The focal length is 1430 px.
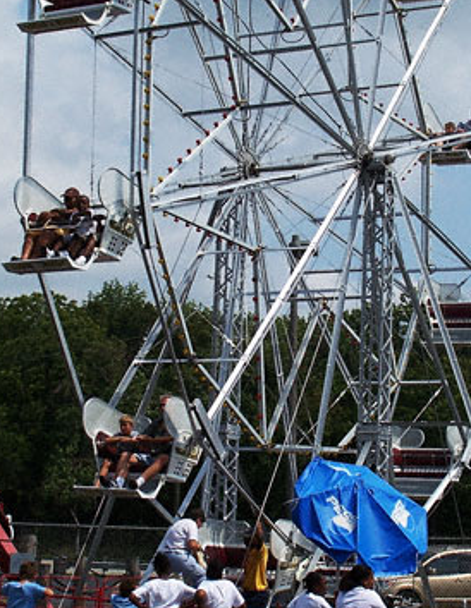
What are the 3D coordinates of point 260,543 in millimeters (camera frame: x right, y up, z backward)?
(312, -2979, -17960)

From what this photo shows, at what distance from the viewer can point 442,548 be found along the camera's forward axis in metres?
27.4

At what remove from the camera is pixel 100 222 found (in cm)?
1881

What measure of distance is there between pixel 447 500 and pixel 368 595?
39.2m

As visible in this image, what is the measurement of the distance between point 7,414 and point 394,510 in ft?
155

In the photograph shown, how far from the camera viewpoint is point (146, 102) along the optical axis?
19.3 m

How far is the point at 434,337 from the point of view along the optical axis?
1029 inches

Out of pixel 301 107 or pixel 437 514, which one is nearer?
pixel 301 107

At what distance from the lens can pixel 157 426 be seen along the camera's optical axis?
64.4 ft

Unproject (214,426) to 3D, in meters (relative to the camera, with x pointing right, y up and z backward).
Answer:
(-0.29, -1.69, -19.85)

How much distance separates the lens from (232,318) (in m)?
25.4

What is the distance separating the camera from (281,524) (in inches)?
783

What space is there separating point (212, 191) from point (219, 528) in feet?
16.6

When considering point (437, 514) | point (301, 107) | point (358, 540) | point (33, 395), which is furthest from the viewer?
point (33, 395)

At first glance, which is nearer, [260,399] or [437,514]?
[260,399]

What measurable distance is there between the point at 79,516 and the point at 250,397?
1178 cm

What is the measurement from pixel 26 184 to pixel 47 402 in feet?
144

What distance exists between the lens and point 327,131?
23.2 metres

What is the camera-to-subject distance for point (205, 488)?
79.5ft

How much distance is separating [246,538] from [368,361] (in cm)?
354

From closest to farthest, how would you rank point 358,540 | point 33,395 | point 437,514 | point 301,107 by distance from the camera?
point 358,540 < point 301,107 < point 437,514 < point 33,395

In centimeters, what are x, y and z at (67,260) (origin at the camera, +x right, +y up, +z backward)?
(-221, 58, -1894)

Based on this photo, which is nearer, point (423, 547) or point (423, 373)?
point (423, 547)
